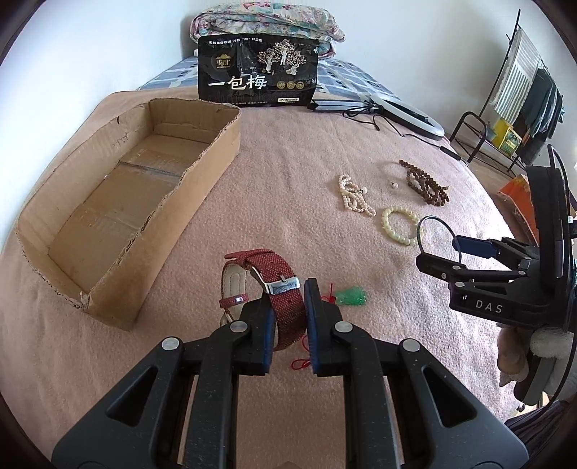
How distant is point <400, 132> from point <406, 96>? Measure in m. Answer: around 1.519 meters
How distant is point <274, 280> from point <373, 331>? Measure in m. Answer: around 0.121 meters
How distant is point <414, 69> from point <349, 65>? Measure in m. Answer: around 0.660 meters
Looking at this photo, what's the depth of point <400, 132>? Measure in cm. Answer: around 44.7 centimeters
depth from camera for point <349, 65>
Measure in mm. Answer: around 1136 millimeters
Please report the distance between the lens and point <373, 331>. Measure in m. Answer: around 0.165 meters
